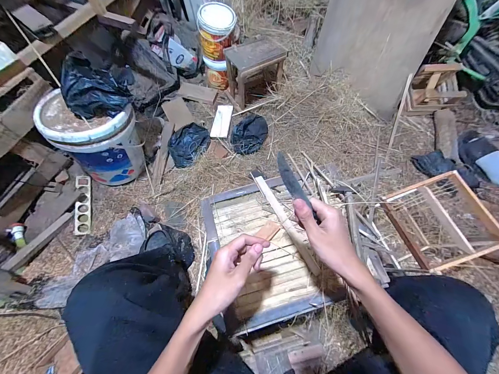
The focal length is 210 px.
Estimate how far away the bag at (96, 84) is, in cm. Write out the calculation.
Endpoints: (60, 83), (133, 83)
True size ≈ 25.8 cm
Apparent size = 133 - 60 = 73 px
Distance = focal length × true size / apparent size = 210 × 25.8 / 73 = 74.2 cm
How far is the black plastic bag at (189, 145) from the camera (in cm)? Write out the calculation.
Endpoints: (207, 130), (175, 166)
True size ≈ 25.0 cm
Apparent size = √((207 - 175)² + (166 - 130)²) = 48 px
Distance = focal length × true size / apparent size = 210 × 25.0 / 48 = 109.4 cm
